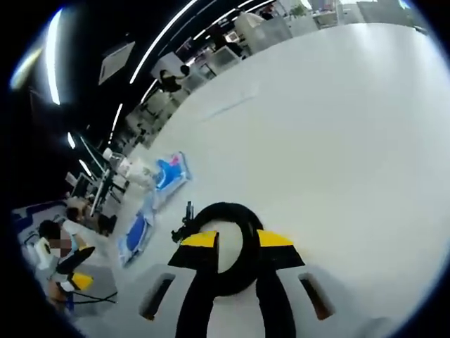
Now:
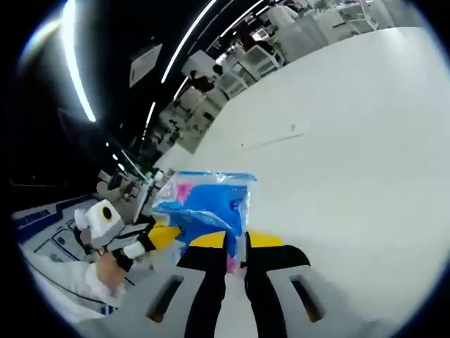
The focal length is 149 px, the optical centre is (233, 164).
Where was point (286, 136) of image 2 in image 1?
[236, 103]
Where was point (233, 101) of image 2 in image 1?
[194, 93]
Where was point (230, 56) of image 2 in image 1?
[199, 58]
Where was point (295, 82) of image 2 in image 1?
[253, 66]
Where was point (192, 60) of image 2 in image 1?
[162, 61]
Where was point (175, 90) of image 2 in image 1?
[143, 92]
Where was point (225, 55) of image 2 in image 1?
[194, 58]
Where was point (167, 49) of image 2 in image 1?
[139, 48]
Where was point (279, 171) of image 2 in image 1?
[225, 132]
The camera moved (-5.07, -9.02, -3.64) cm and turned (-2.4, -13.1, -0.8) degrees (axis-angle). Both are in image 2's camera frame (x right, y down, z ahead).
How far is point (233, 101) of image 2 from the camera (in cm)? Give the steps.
Match in image 1: (194, 93)
Lens distortion: too large to triangulate
Estimated depth ~ 102.1 cm
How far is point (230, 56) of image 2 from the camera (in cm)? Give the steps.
Match in image 1: (199, 58)
Lens distortion: too large to triangulate
Estimated depth ~ 284.6 cm
